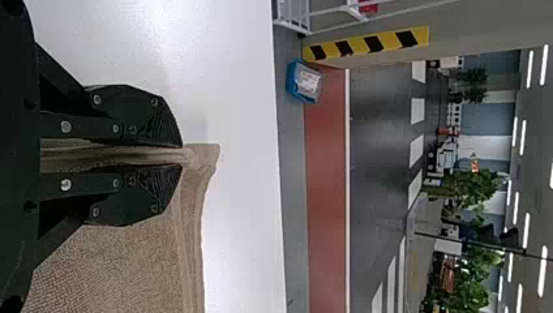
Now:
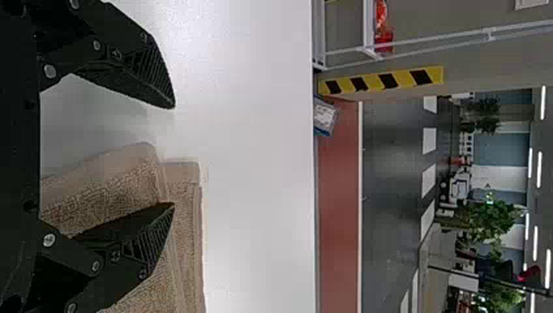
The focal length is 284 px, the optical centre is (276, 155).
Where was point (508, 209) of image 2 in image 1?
[491, 176]
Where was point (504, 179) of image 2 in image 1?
[488, 148]
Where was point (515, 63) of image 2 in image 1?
[502, 20]
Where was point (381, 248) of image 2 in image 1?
[369, 216]
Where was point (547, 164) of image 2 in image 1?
[530, 133]
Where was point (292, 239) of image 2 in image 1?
[253, 179]
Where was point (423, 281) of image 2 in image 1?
[409, 246]
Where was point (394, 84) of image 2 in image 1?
[379, 47]
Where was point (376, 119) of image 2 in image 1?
[363, 88]
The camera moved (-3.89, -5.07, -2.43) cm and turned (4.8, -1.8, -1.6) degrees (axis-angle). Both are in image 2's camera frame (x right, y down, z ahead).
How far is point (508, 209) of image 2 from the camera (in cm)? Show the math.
Same point in image 1: (491, 176)
Lens distortion: small
Without the rotation = (491, 176) rotated by (-4.8, 1.8, 1.6) degrees = (507, 207)
Parallax in y = 207 - 209 = -2 px, too small to triangulate
Estimated depth ≈ 781.7 cm
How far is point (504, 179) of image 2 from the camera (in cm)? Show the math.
Same point in image 1: (488, 148)
Lens distortion: small
Without the rotation = (488, 148) rotated by (-4.8, 1.8, 1.6) degrees = (503, 178)
Parallax in x = 503 - 504 = -1 px, too small to triangulate
Estimated depth ≈ 1242.5 cm
